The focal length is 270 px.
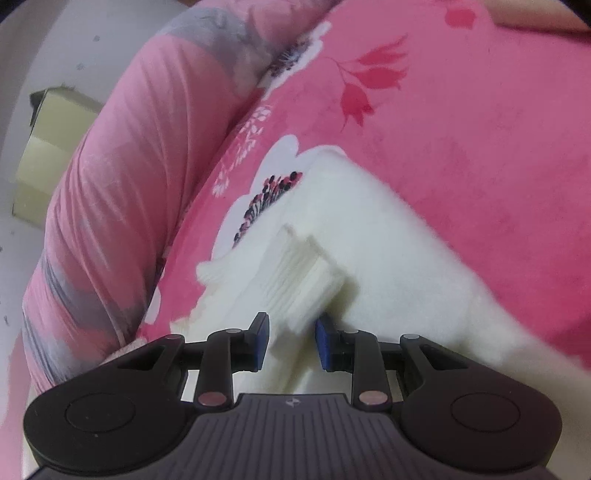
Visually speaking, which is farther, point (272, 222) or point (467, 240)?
point (272, 222)

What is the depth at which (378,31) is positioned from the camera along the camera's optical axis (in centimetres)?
27.0

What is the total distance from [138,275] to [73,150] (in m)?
1.662

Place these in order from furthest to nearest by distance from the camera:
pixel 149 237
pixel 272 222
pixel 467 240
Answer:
pixel 149 237 > pixel 272 222 > pixel 467 240

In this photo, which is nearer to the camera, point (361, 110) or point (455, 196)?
point (455, 196)

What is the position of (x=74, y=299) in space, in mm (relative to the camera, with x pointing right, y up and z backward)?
(-492, -102, -473)

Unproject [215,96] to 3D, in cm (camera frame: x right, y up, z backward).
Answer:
(-14.8, 29.8, -45.3)

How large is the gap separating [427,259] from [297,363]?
0.085m

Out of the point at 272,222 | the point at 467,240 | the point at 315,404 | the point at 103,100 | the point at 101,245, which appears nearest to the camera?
the point at 315,404

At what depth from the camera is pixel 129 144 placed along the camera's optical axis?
0.409m

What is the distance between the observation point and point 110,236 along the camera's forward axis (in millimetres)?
457

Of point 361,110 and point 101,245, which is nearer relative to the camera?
point 361,110

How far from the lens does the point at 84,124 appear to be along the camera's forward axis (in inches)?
53.13

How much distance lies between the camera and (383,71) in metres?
0.236

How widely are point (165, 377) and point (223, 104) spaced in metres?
0.532

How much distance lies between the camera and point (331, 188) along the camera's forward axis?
0.174 m

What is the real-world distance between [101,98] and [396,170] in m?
2.419

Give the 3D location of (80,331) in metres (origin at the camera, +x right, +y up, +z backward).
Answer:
(-0.506, -0.184, -0.498)

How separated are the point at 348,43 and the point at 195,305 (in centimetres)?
43.9

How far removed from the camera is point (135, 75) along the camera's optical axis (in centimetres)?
38.7

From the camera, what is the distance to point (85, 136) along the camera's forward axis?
419 millimetres

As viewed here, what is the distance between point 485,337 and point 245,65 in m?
0.587

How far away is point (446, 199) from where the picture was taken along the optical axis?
0.146 metres
